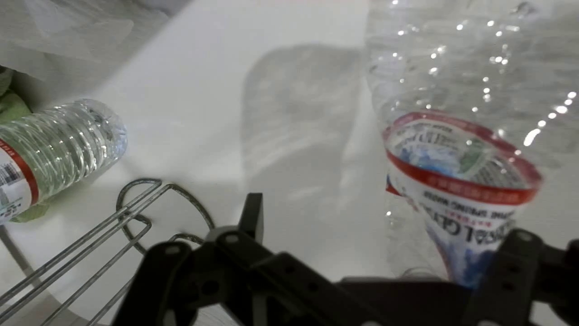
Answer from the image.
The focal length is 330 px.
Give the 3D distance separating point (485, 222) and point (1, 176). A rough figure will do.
11 inches
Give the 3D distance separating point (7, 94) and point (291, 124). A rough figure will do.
11 inches
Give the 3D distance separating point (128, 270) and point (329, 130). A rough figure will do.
13 inches
